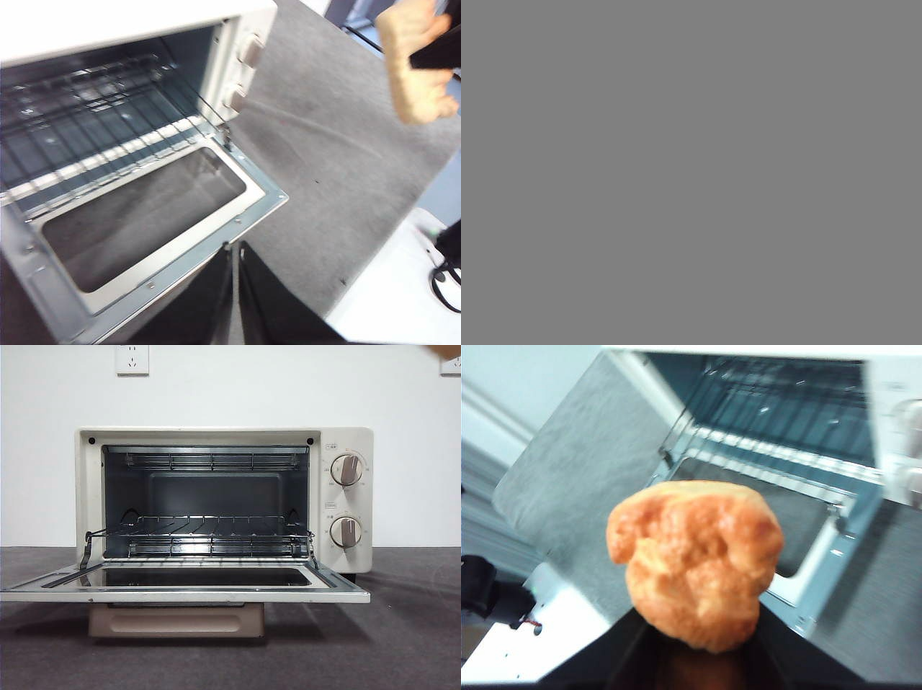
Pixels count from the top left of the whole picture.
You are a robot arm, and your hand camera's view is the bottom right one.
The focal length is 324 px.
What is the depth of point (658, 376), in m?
0.398
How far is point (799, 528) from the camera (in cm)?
37.6
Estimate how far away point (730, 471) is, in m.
0.458
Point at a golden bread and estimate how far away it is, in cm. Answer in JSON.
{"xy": [695, 560], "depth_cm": 8.0}
